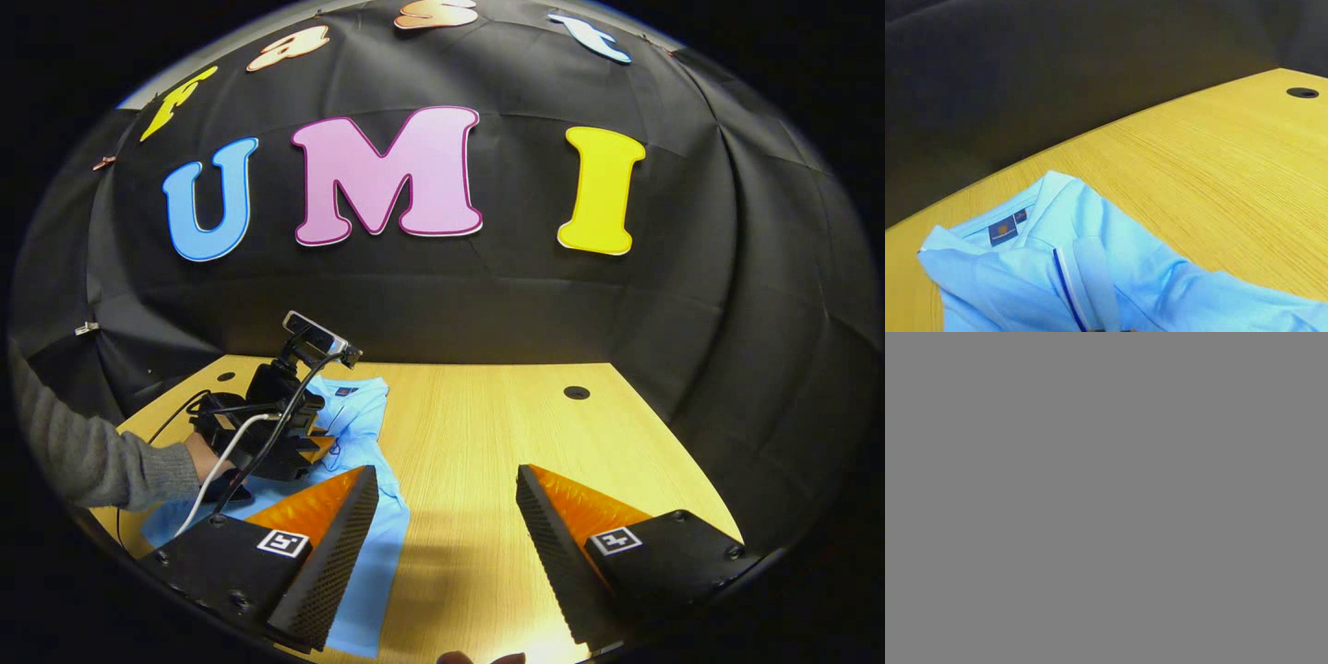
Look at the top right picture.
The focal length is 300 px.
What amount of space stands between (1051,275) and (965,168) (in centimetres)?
22.3

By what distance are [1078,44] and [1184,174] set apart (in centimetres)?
19.4

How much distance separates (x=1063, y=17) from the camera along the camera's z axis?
27.2cm

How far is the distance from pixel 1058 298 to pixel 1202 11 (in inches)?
15.77

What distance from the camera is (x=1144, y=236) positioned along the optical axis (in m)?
0.194

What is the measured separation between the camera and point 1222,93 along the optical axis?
1.265 ft

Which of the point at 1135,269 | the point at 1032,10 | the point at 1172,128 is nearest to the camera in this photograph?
the point at 1135,269

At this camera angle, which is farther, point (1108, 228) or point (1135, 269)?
point (1108, 228)

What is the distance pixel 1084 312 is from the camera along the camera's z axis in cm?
14.3

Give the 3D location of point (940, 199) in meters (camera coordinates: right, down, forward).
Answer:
(-0.216, 0.043, 0.336)

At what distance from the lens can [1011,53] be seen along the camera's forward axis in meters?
0.273

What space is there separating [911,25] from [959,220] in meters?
0.243

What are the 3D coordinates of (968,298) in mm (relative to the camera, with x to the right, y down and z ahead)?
(-100, 103, 171)

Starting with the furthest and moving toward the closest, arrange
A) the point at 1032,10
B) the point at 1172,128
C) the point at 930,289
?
the point at 1172,128
the point at 1032,10
the point at 930,289

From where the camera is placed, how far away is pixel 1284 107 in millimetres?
309

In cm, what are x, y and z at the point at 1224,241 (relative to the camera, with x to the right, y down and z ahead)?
(7.5, 5.2, 16.9)

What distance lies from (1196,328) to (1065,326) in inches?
2.90

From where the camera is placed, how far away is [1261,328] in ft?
0.361

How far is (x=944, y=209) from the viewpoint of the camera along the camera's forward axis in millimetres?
319

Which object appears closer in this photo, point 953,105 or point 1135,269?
point 1135,269

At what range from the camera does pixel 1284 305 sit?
11.6 centimetres

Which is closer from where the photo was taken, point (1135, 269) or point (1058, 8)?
point (1135, 269)

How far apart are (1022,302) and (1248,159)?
22.3 centimetres
